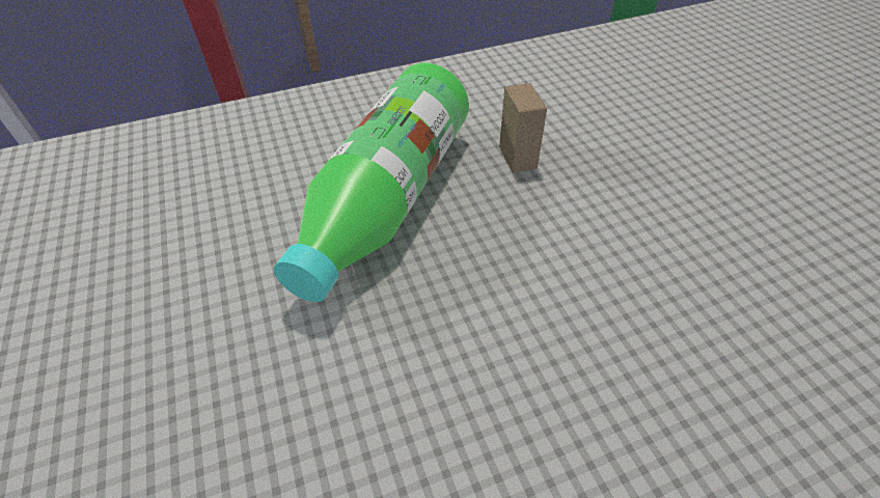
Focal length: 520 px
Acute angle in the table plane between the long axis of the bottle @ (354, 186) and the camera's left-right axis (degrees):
68°
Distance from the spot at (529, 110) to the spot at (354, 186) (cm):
12.5 cm
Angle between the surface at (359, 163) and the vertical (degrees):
83°
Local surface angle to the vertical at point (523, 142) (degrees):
0°
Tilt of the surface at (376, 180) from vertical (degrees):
56°
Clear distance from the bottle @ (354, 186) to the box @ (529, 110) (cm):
2.5 cm
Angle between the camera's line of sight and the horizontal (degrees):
48°
